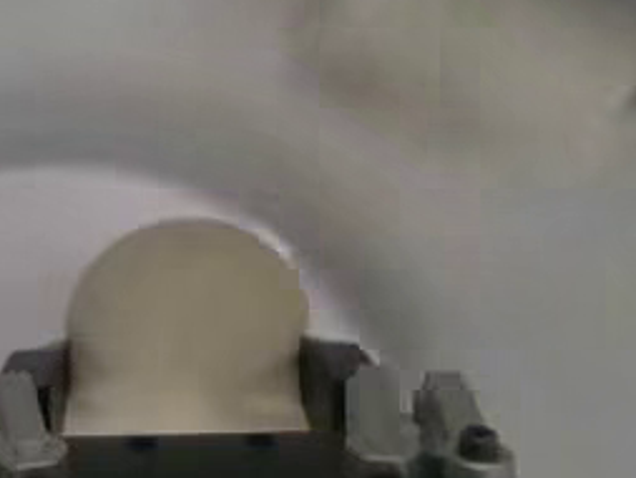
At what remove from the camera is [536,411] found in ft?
1.471

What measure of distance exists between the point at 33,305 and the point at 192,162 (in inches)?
3.96

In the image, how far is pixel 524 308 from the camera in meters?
0.447

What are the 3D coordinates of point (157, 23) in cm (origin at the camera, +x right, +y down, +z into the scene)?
(-7.8, -10.4, 38.8)

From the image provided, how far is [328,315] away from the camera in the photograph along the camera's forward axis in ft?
1.297

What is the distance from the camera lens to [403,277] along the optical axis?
0.427m

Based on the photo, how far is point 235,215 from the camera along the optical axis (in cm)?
37.6

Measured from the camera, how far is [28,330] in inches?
14.37

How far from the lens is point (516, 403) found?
0.445 metres

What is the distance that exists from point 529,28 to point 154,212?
0.196m

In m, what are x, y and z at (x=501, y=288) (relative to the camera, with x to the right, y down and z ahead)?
(0.089, 0.024, 0.443)

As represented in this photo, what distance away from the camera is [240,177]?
40.1 cm

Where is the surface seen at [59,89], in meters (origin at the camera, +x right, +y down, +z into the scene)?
(-0.122, -0.070, 0.374)

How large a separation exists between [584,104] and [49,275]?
0.782 feet

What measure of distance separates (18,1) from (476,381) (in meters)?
0.291

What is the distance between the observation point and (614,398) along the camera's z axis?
461 mm

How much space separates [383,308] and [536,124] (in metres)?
0.206

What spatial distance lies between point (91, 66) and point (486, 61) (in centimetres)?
21.9
